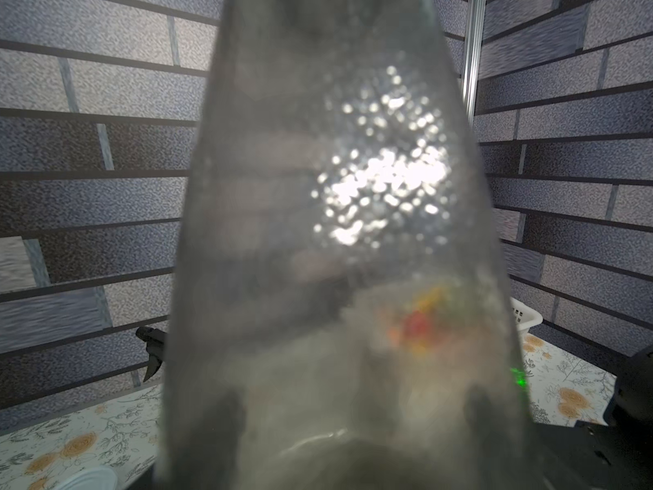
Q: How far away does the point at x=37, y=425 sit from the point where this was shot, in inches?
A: about 19.9 in
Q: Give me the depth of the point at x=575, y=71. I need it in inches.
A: about 22.1 in
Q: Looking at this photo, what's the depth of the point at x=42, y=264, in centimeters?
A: about 50.0 cm
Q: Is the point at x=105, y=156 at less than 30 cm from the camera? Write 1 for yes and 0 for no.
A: 0
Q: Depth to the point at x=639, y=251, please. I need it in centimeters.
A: about 50.5 cm
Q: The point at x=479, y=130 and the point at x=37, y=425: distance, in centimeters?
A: about 115.4 cm
